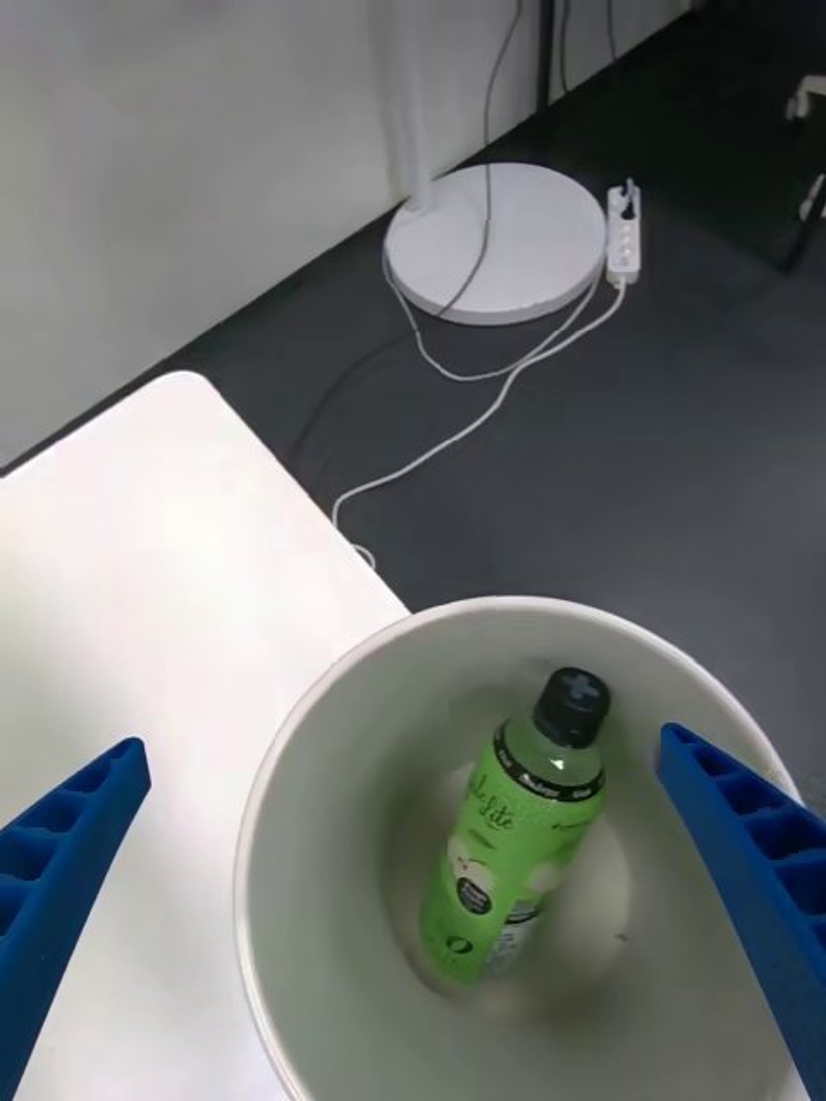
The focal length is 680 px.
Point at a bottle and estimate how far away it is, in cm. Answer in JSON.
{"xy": [532, 797], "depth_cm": 30.8}
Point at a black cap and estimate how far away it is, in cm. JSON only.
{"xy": [572, 709], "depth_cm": 30.0}
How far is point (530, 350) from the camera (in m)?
1.597
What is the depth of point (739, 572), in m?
1.276
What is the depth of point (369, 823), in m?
0.393
